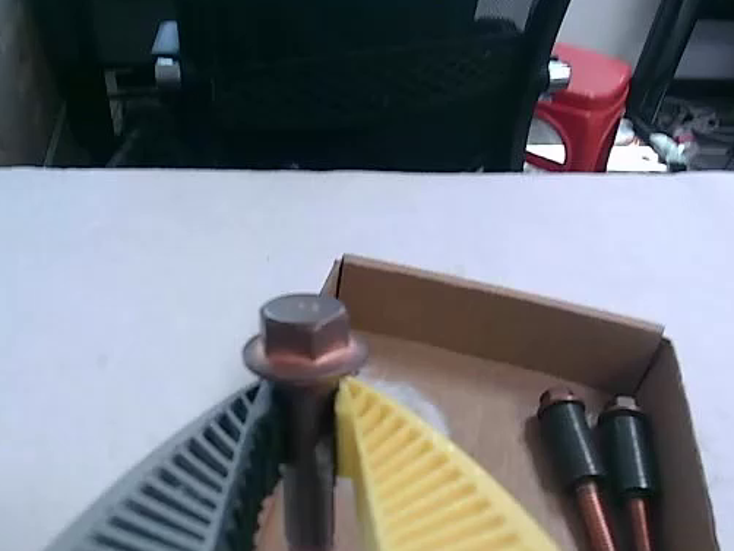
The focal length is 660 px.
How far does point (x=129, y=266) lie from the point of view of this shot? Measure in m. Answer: Point (x=129, y=266) sits about 0.348m away.
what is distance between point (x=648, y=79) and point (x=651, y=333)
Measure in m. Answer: Roughly 1.688m in a straight line.
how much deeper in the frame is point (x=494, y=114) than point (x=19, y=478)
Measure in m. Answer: Looks like 0.549m.
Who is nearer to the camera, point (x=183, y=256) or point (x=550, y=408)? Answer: Point (x=550, y=408) is nearer the lens.
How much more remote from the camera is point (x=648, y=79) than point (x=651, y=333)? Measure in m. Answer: Roughly 1.479m farther from the camera.
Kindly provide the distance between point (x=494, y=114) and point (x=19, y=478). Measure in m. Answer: Around 0.679m, point to point.
